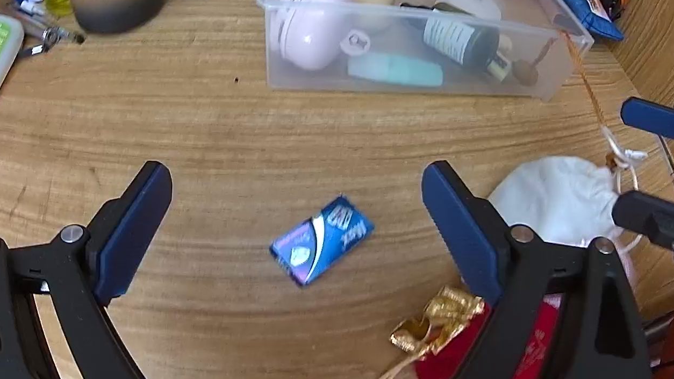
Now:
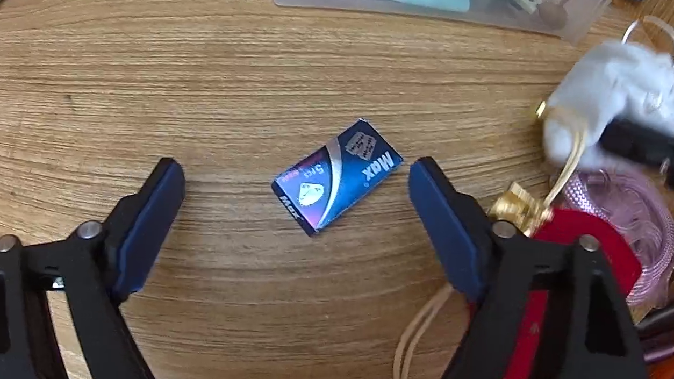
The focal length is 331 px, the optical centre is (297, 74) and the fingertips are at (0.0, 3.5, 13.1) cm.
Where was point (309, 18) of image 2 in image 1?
[299, 100]
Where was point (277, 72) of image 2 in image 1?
[271, 152]
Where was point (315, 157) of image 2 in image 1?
[303, 226]
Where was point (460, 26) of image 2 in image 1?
[434, 98]
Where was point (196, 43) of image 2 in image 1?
[202, 125]
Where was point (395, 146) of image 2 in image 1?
[369, 215]
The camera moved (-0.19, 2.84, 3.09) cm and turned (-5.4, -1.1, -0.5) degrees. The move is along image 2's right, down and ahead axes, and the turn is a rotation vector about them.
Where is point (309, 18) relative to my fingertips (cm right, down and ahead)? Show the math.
In image 1: (299, 100)
Lens distortion: small
Corrected for the turn = (299, 100) rotated by (5.4, 1.1, 0.5) degrees = (305, 69)
Disparity in y = 69 - 18 = 51 px
Pixels from centre = 69 - 74 = -5 px
Depth = (focal length * move down - pixels from centre * move ahead) / disparity = (331 * 2.84 - (-5) * 3.09) / 51 = (940.04 - (-15.45)) / 51 = 955.49 / 51 = 18.7 cm
Right of the camera = (x - centre x) * depth / focal length = (309 - 297) * 18.7 / 331 = 0.7 cm
Down from the camera = (y - centre y) * depth / focal length = (18 - 74) * 18.7 / 331 = -3.2 cm
From the fingertips = (right, down, depth) - fingertips = (0.7, -3.2, 18.7) - (0.0, 3.5, 13.1) = (0.7, -6.7, 5.6) cm
If I closed now, would that point be between the fingertips? no
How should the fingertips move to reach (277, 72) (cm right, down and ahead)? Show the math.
In image 1: (271, 152)
Lens distortion: small
Corrected for the turn = (271, 152) rotated by (5.4, 1.1, 0.5) degrees = (277, 119)
Disparity in y = 119 - 72 = 47 px
Pixels from centre = 119 - 74 = 45 px
Depth = (focal length * move down - pixels from centre * move ahead) / disparity = (331 * 2.84 - 45 * 3.09) / 47 = (940.04 - 139.05) / 47 = 800.99 / 47 = 17.0 cm
Right of the camera = (x - centre x) * depth / focal length = (277 - 297) * 17.0 / 331 = -1.0 cm
Down from the camera = (y - centre y) * depth / focal length = (72 - 74) * 17.0 / 331 = -0.1 cm
From the fingertips = (right, down, depth) - fingertips = (-1.0, -0.1, 17.0) - (0.0, 3.5, 13.1) = (-1.0, -3.6, 3.9) cm
If I closed now, would that point be between the fingertips? no
